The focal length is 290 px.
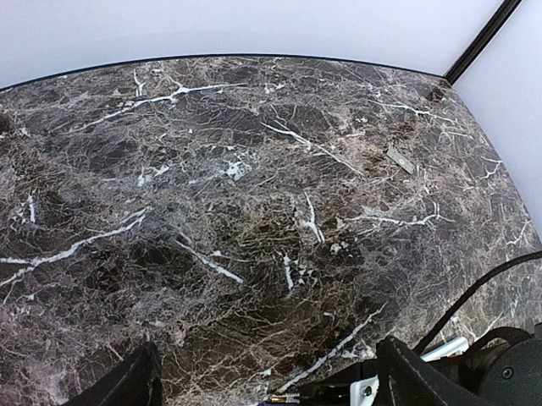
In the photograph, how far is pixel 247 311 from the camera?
0.29 meters

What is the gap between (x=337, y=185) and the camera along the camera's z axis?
1.295 ft

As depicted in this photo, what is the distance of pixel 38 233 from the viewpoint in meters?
0.27

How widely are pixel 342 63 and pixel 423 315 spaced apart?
0.50 m

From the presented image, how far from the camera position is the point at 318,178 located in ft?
1.29

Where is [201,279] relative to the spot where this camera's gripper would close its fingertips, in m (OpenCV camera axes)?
(-0.068, 0.026, 0.203)

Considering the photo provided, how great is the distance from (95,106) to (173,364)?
35.8 centimetres

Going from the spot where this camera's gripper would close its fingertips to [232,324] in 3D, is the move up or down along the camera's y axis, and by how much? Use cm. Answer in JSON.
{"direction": "down", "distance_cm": 7.0}

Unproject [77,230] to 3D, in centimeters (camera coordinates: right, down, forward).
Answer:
(-21.1, 3.0, 28.2)

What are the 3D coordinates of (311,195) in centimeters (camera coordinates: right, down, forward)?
(6.1, -1.1, 37.6)

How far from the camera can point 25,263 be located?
0.25 metres

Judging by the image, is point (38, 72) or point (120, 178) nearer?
point (120, 178)

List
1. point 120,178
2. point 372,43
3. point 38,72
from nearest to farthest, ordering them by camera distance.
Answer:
point 120,178 < point 38,72 < point 372,43

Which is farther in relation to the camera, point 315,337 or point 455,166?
point 455,166

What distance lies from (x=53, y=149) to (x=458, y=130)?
795 mm

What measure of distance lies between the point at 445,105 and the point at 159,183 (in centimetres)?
68.7

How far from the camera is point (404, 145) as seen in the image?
476 mm

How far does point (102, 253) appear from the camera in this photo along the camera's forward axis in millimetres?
279

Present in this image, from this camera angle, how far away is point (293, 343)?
28.5cm

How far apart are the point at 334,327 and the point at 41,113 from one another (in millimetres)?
501

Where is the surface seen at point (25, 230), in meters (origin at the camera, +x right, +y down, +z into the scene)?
(-0.282, 0.031, 0.262)

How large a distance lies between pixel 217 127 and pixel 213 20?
212mm

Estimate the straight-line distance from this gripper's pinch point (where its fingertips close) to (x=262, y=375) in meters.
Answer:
0.21

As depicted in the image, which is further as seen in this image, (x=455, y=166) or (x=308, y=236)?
(x=455, y=166)

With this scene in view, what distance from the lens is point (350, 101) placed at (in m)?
0.49

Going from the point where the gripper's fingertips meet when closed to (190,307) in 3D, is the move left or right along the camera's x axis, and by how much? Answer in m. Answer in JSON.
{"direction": "left", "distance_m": 0.078}

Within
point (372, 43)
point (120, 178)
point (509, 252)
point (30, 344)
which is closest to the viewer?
point (30, 344)
